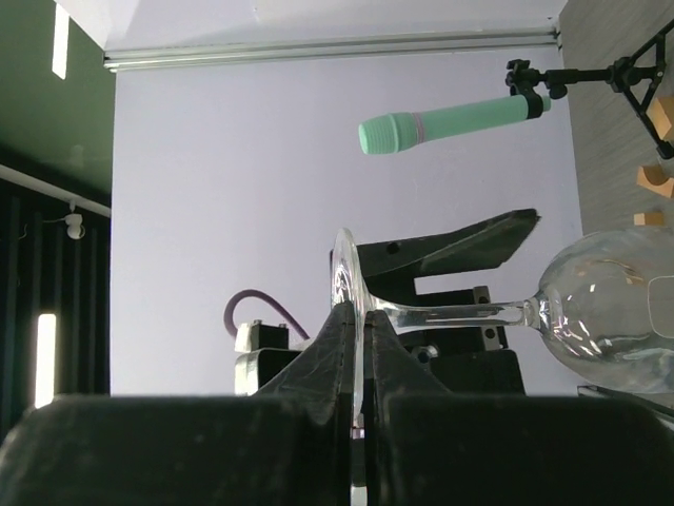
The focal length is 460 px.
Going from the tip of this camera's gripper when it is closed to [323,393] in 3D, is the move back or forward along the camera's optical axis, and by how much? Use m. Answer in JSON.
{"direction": "back", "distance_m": 0.076}

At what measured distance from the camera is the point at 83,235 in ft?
8.375

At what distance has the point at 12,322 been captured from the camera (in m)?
2.055

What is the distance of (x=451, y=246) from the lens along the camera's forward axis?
8.84 inches

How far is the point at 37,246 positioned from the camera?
7.353ft

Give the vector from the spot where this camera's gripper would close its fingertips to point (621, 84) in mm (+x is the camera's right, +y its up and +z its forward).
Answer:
(351, 230, 396)

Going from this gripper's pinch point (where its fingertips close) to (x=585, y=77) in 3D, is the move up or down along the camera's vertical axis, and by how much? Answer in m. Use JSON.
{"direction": "up", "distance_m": 0.239}

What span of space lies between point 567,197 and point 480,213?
0.172 metres

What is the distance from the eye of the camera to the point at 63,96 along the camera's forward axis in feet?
7.487

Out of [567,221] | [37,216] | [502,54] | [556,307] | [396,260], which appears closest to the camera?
[556,307]

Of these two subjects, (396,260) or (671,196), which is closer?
(396,260)

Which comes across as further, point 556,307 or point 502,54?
point 502,54

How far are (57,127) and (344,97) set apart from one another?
191.0 centimetres

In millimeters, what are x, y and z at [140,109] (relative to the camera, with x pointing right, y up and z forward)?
(-408, 300, 979)

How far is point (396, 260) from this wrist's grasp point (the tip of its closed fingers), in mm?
104

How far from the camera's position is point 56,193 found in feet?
7.685

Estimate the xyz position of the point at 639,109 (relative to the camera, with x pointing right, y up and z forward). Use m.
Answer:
(0.387, 0.184, 0.549)

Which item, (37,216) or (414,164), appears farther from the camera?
(37,216)

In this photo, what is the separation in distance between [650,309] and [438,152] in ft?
2.663

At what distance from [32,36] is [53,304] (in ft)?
4.009

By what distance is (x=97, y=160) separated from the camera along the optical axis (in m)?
2.521

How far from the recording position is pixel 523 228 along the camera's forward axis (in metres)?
0.204

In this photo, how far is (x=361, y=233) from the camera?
0.921m

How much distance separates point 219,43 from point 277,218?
1.240 feet

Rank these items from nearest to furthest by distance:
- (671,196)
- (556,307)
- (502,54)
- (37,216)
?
(556,307)
(671,196)
(502,54)
(37,216)

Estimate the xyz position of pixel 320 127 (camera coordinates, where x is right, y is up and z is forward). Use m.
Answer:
(-0.032, 0.261, 0.951)

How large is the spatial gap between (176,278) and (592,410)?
963mm
